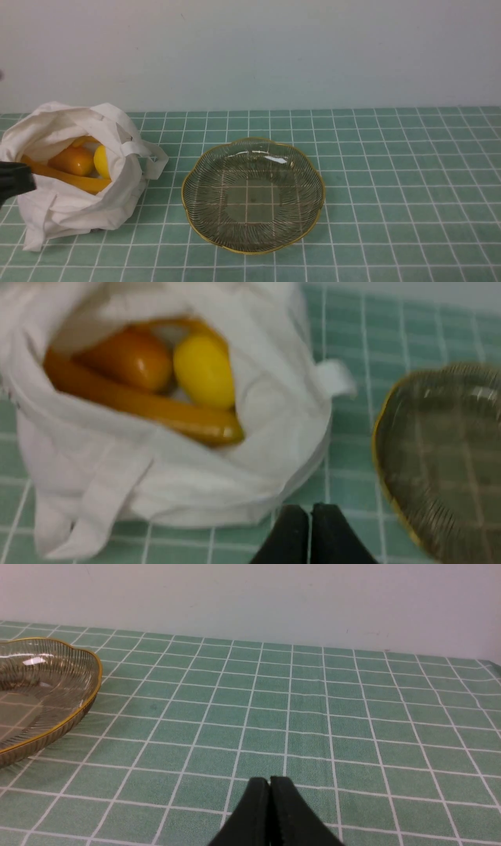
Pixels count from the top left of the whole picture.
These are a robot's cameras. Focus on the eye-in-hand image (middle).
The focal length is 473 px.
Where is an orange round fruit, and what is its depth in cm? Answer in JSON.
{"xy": [131, 358], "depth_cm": 38.9}
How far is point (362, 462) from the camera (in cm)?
44.6
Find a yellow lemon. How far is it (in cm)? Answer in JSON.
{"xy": [204, 371], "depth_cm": 38.3}
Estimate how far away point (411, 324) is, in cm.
58.3
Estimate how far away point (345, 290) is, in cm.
58.8
